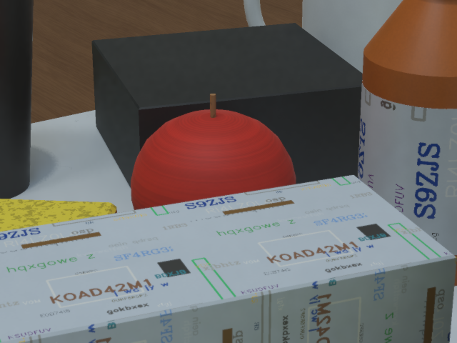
Query: The box @ (242, 81) or pixel (141, 31): which one is nearer the camera?
Result: the box @ (242, 81)
Query: Order pixel (49, 32) and pixel (0, 235) by distance to the camera: which is closest?
Result: pixel (0, 235)
Query: For pixel (124, 244) and pixel (120, 4), whose distance to the camera is larger?
Result: pixel (120, 4)
Query: For this image, determine the depth of pixel (285, 115). Roughly is fine.
Result: ~57 centimetres
Query: Determine the distance from pixel (49, 32) to the box @ (242, 81). Roughly is fine.
Result: ~332 centimetres
Query: Tell me the distance from the viewpoint to pixel (101, 252). Roughly is fine.
Result: ~35 centimetres
